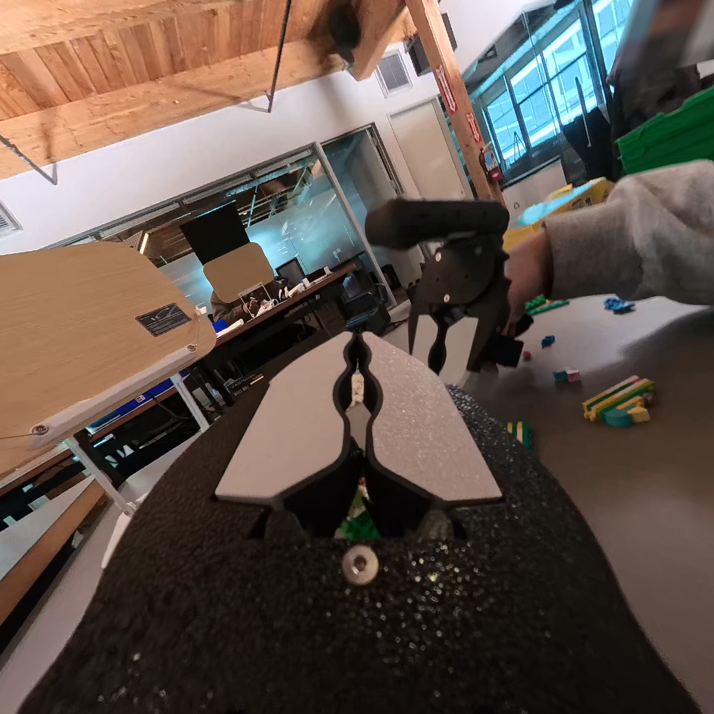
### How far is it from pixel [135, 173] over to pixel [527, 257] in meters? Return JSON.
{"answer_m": 4.33}

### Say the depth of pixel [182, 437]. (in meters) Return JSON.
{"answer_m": 1.89}

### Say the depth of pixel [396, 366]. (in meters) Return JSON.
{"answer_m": 0.10}

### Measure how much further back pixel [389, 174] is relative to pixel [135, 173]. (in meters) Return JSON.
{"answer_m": 1.26}

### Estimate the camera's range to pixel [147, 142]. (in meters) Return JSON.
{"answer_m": 3.23}

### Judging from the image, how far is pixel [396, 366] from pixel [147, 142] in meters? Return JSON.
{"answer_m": 4.51}

